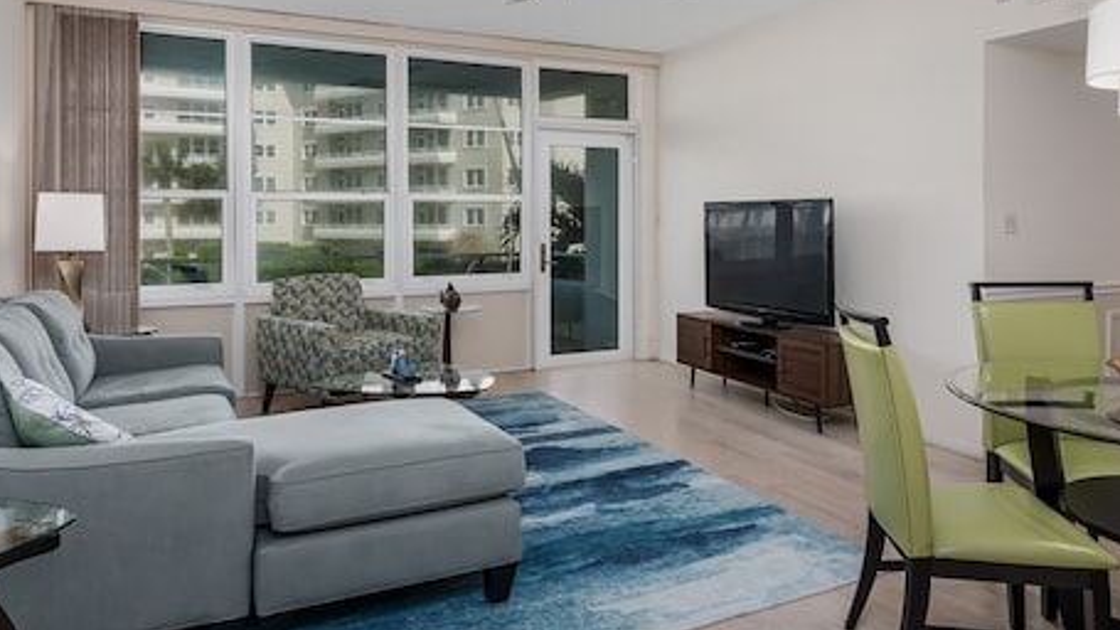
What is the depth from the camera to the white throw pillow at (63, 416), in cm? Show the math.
Edge pixels: (2, 376), (119, 442)
True span parallel to the image plane ~ 35.6 cm
Apparent span = sqrt((119 - 2)**2 + (442 - 376)**2) = 134 px
Focal length ~ 790 px
Distance = focal length * true span / apparent span = 790 * 35.6 / 134 = 209.9 cm
